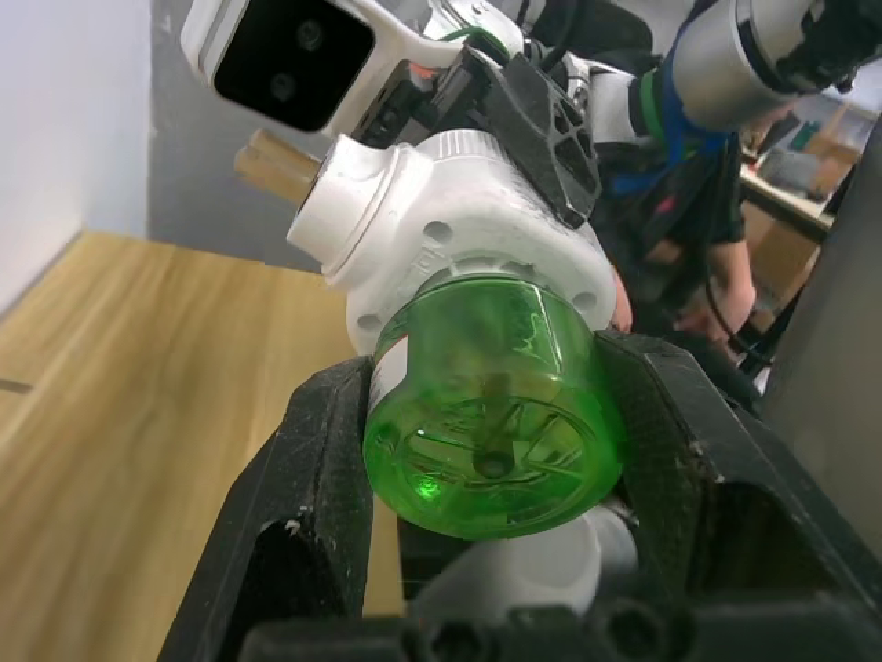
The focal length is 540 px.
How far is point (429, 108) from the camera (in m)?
0.164
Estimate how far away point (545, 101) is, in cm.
12.7
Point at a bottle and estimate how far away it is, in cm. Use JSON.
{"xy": [484, 414], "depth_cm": 8.3}
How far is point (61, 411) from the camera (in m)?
0.319
